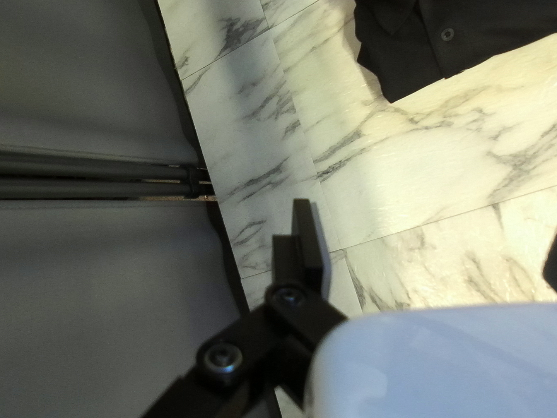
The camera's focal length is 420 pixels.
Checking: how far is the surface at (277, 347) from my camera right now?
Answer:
Somewhere near 9.7 cm.
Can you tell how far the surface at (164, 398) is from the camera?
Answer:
I'd say 8.5 cm.
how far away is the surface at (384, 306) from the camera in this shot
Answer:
51.2 cm from the camera.
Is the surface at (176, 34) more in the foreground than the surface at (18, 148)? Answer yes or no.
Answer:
no
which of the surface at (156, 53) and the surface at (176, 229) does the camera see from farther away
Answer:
The farther one is the surface at (156, 53).
